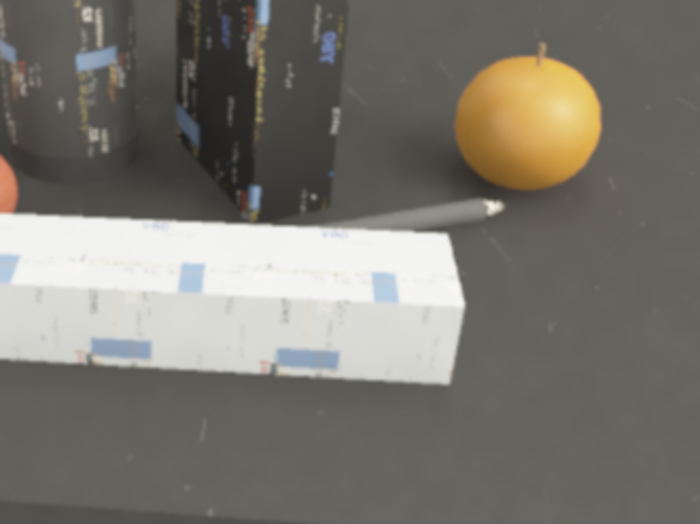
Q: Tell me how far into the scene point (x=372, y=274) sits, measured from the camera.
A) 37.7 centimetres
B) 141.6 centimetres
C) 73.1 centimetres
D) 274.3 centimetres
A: A)
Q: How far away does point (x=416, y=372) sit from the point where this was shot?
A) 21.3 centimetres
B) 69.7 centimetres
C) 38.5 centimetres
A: C)
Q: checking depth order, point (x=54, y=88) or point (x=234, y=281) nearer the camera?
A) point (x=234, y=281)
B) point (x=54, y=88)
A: A)
